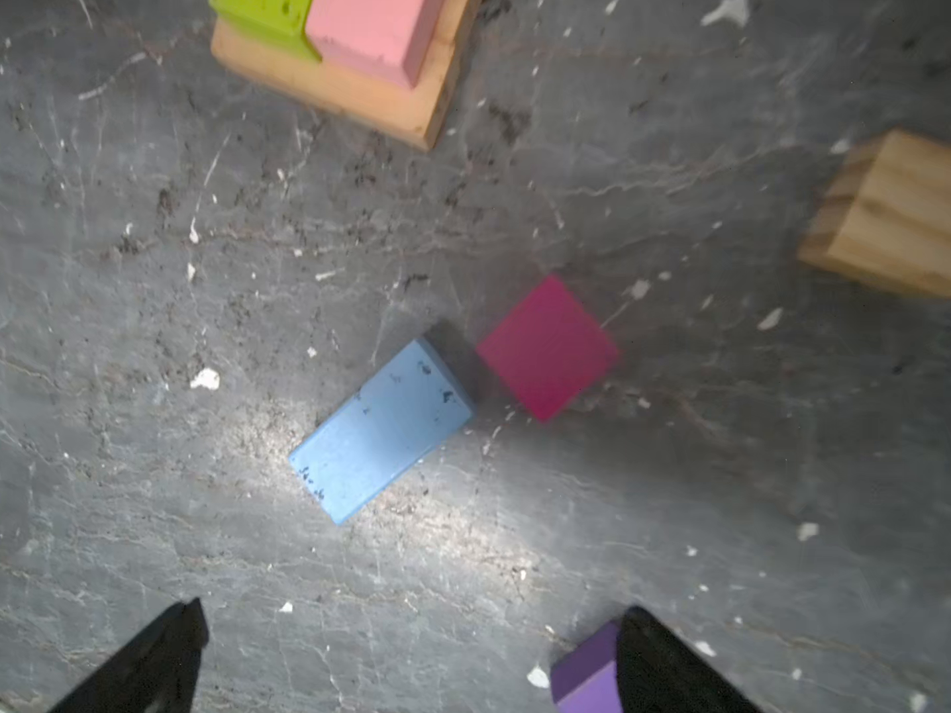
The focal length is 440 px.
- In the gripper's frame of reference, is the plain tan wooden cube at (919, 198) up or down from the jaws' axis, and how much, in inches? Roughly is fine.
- Up 3 in.
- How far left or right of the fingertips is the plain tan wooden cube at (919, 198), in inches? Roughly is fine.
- Right 5 in.
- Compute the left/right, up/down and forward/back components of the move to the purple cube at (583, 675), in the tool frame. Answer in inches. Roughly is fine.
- Right 2 in; down 2 in; forward 1 in.
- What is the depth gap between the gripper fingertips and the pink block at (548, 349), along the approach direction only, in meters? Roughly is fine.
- Around 0.06 m.
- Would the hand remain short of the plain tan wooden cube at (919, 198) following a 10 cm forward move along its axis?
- No.
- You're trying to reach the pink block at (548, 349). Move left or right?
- Right.
